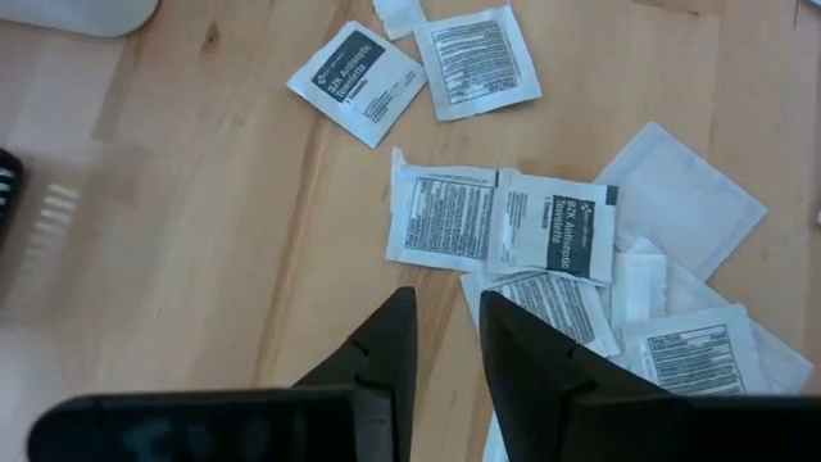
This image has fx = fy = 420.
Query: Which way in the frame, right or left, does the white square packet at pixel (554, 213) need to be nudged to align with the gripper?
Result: Left.
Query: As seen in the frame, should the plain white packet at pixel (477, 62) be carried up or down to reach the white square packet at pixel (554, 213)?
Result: Down.
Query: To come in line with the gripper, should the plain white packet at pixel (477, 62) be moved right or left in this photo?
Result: Left.
